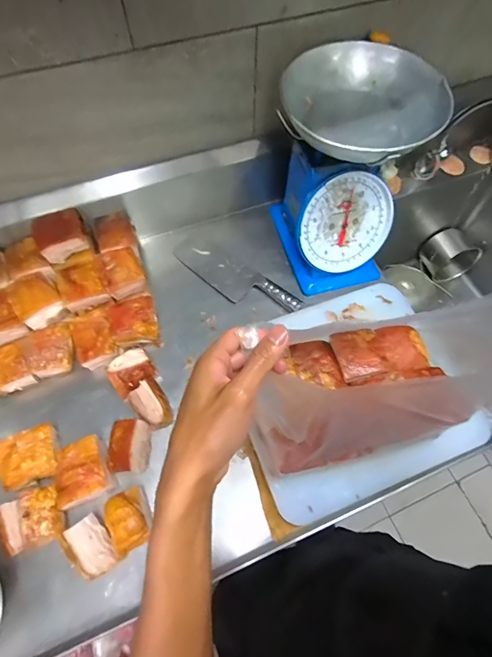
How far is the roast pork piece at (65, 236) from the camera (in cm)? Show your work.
Edge pixels: (37, 247), (84, 223)
Real size ≈ 9.9 cm
Size in the image = √((84 - 37)² + (247 - 223)²) = 53 px
Focal length ≈ 340 px
Distance = focal length × real size / size in the image = 340 × 9.9 / 53 = 63.5 cm
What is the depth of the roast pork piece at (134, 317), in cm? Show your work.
Edge pixels: (129, 297), (139, 344)
Real size ≈ 9.4 cm
Size in the image = √((139 - 129)² + (344 - 297)²) = 48 px
Distance = focal length × real size / size in the image = 340 × 9.4 / 48 = 66.6 cm
